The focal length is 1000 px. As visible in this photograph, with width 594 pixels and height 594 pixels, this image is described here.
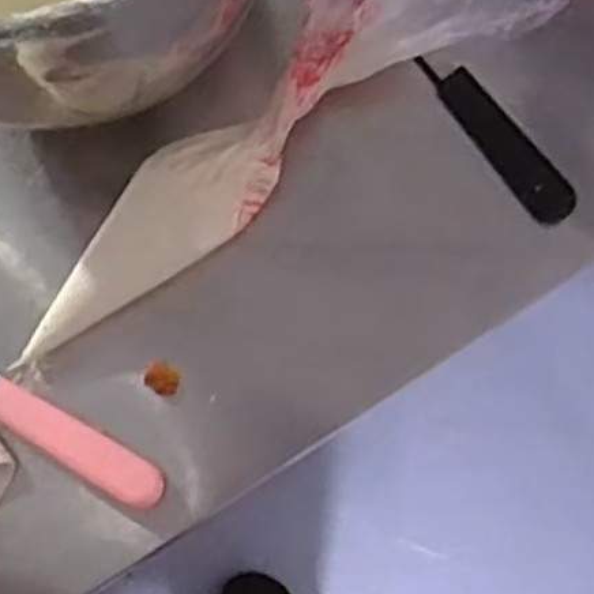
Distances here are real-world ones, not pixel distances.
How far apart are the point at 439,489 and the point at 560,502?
0.16m

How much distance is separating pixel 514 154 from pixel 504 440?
827 millimetres

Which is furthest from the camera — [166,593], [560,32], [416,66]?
[166,593]

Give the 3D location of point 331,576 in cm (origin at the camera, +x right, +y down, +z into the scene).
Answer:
(4.2, 34.1, 121.1)

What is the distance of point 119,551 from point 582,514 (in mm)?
915

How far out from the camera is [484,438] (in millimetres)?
1311

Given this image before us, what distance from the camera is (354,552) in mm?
1207

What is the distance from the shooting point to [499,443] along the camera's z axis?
4.321 ft

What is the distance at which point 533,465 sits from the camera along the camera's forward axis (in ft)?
4.31

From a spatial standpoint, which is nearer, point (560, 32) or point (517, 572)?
point (560, 32)

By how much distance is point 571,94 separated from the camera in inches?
25.06

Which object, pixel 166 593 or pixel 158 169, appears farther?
pixel 166 593

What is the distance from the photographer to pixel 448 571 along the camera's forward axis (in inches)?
49.49

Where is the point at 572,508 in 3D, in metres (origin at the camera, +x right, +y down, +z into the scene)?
(0.361, 0.277, 1.303)

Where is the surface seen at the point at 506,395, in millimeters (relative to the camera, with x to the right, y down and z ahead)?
(273, 129, 1304)

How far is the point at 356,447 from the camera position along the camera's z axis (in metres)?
1.22

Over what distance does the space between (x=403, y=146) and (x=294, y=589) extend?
0.78 m

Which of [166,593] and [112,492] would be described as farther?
[166,593]

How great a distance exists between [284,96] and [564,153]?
21.1 centimetres

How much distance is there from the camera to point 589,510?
1295mm

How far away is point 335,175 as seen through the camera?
58.3 centimetres

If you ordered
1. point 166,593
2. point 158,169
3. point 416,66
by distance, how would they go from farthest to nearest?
point 166,593 → point 416,66 → point 158,169

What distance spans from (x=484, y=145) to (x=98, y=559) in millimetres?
306
